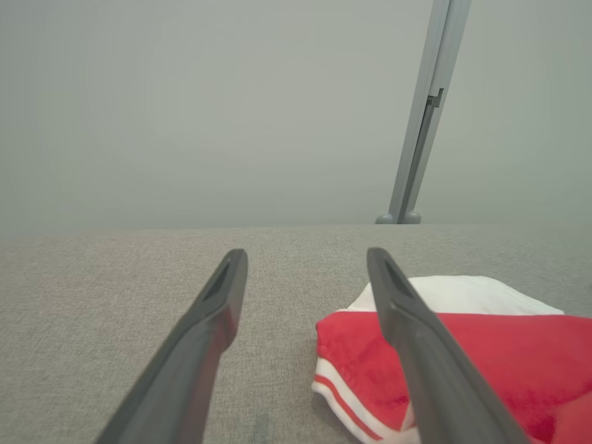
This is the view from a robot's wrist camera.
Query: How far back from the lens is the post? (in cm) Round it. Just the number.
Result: 60
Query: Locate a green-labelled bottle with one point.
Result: Not in view.
